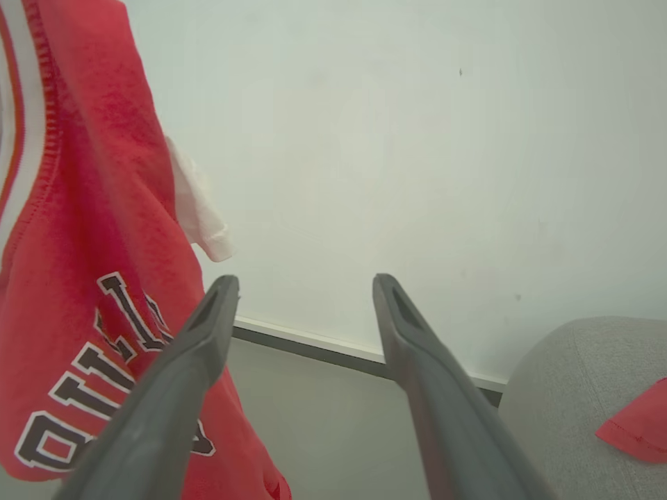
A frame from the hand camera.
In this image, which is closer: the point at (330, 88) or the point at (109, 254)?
point at (109, 254)
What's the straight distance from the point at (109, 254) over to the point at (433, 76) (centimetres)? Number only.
48.7
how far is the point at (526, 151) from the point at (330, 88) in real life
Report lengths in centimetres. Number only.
30.4
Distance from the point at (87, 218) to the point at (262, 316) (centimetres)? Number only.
65.3
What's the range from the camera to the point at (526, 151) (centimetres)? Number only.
48.7
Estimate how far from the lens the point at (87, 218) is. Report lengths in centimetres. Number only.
15.0
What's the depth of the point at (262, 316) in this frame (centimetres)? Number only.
77.8
